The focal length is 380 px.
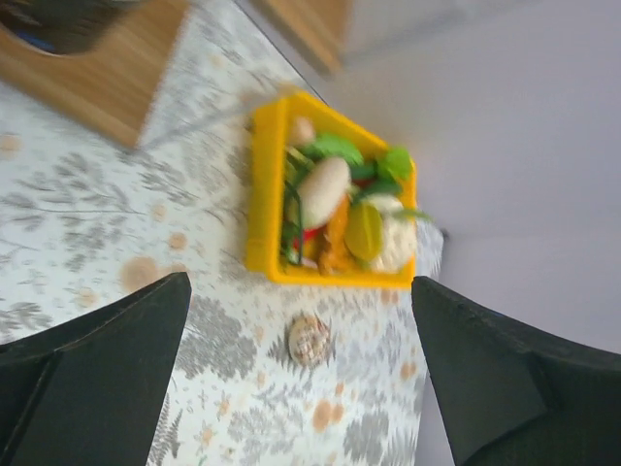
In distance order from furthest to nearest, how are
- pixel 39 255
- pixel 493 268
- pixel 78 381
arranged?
pixel 493 268 > pixel 39 255 > pixel 78 381

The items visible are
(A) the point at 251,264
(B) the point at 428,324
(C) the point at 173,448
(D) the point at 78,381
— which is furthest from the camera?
(A) the point at 251,264

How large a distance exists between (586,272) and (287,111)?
2.416 ft

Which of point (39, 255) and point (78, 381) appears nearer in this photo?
point (78, 381)

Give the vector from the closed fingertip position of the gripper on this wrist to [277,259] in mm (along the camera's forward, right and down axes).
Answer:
(286, -28, 8)

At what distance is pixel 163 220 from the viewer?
39.9 centimetres

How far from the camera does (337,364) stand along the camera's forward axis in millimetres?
616

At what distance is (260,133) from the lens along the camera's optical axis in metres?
0.482

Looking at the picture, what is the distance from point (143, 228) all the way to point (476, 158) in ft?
1.901

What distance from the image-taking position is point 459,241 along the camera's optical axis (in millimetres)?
1005

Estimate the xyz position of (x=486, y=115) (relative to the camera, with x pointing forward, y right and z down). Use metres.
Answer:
(0.583, 0.284, -0.188)

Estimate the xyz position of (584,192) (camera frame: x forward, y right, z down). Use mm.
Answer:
(704, 528, -82)

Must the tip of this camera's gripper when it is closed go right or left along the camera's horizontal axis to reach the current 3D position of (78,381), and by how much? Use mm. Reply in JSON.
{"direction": "left", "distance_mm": 45}

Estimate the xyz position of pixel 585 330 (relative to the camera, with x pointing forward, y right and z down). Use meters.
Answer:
(0.762, 0.573, 0.191)

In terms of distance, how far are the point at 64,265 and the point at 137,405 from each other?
0.905 ft

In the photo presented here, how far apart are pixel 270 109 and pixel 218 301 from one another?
242 millimetres

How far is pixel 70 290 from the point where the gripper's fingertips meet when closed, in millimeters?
272

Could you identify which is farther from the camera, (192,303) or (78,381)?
(192,303)

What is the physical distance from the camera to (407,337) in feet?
2.642

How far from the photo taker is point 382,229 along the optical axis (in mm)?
612

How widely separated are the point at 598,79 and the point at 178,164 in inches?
21.09

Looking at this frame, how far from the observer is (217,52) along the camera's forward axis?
0.463m

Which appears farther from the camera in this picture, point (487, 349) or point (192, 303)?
point (192, 303)

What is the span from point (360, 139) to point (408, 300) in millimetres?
393

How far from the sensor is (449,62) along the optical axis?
51.2 cm

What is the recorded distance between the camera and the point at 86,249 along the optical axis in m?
0.341

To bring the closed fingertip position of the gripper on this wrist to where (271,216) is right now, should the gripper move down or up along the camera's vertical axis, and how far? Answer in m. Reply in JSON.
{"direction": "up", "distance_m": 0.041}
